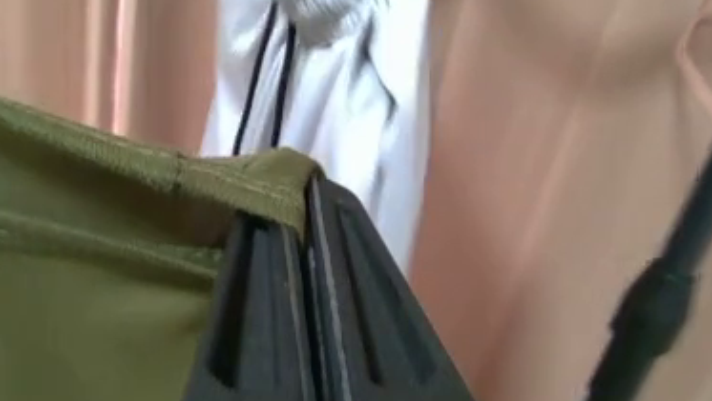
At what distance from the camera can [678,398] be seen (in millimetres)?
573

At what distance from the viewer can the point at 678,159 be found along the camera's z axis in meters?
0.504

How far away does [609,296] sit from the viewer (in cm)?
55.6

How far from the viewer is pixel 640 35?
476 mm

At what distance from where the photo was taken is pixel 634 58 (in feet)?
1.584
